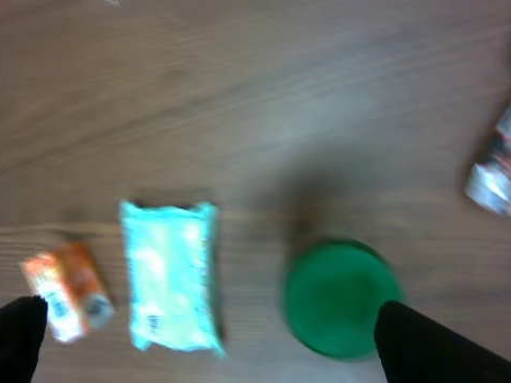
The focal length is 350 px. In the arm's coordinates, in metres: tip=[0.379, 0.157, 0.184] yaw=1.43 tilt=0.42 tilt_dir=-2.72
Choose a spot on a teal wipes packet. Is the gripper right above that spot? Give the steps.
Teal wipes packet: at (168, 232)
Where the gripper would land: (268, 216)
Gap right in the image ≈ -0.076 m
Gap up in the image ≈ -0.012 m
Image right, in the arm's axes = (cos(yaw), sin(yaw)) = (cos(1.43), sin(1.43)) = (0.140, 0.990)
Image up, in the arm's axes = (-sin(yaw), cos(yaw)) = (-0.990, 0.140)
Move = gap right * image right + gap up * image up = -0.076 * (0.140, 0.990) + (-0.012) * (-0.990, 0.140) = (0.001, -0.077) m
Goal = tip + move = (0.379, 0.157) + (0.001, -0.077) = (0.380, 0.080) m
Distance to move = sqrt(0.001^2 + (-0.077)^2) = 0.077 m
Lined up (within 0.02 m)? 0.077 >= 0.02, so no
